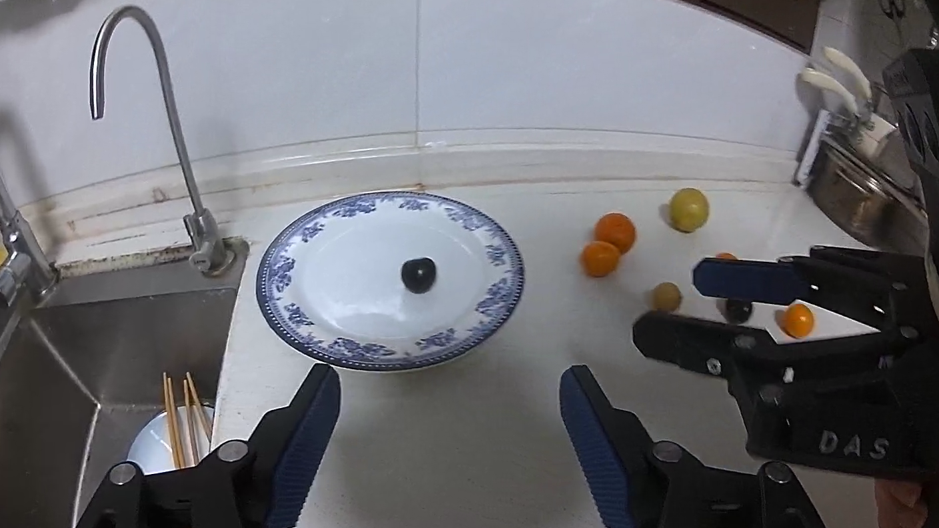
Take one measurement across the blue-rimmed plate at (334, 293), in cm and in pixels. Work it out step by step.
Real span ≈ 21.5 cm
Edge pixels: (257, 281), (523, 281)
Span in pixels = 523 − 257 = 266 px
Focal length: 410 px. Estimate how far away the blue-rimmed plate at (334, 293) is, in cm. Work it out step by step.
Distance = focal length × real span / span in pixels = 410 × 21.5 / 266 = 33.1 cm
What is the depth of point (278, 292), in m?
0.302
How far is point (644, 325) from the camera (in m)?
0.140
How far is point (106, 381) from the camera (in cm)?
37.9
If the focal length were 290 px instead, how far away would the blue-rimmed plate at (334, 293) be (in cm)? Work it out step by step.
Distance = focal length × real span / span in pixels = 290 × 21.5 / 266 = 23.4 cm
